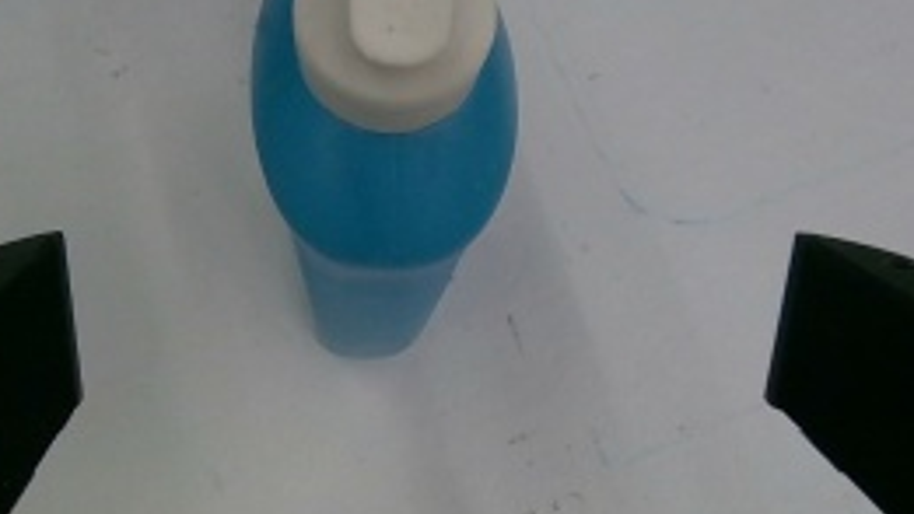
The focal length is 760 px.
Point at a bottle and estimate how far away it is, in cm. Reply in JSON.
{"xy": [383, 61], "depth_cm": 10.9}
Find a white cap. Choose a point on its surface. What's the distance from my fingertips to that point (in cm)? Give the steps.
Where the fingertips would meet: pixel (412, 263), depth: about 11.2 cm
White cap: pixel (393, 1), depth: about 11.1 cm
Ahead = object depth - fingertip depth = 11.1 - 11.2 = -0.1 cm
Right of the fingertips: about -0.3 cm
Down from the fingertips: about -3.8 cm
Total distance = sqrt(ahead^2 + right^2 + down^2) = sqrt((-0.1)^2 + (-0.3)^2 + (-3.8)^2) = 3.8 cm
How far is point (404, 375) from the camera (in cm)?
29.0
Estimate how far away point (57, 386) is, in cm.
9.1
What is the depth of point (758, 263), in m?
0.305
